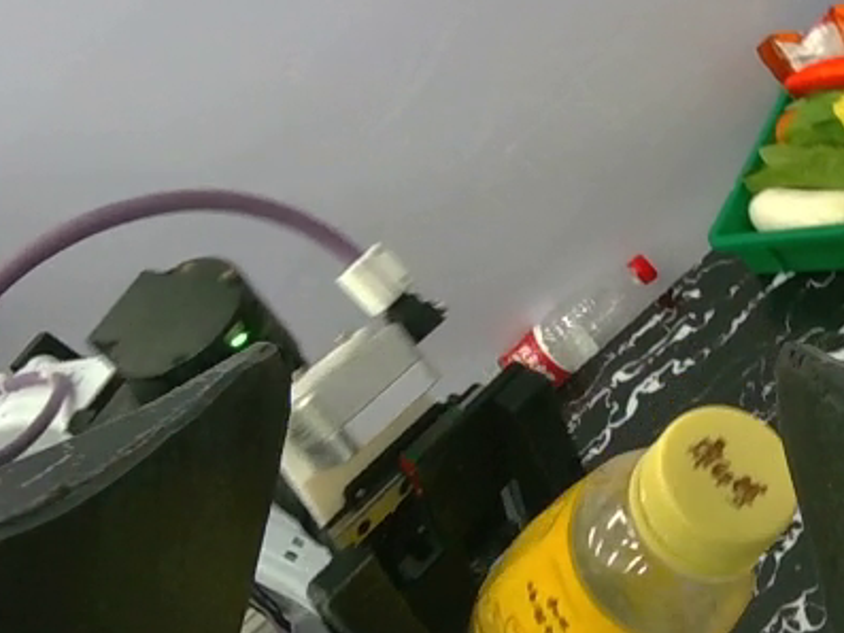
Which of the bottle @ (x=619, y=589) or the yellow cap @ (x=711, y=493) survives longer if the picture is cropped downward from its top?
the bottle
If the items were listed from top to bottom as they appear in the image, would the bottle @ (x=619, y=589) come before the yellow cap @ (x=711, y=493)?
no
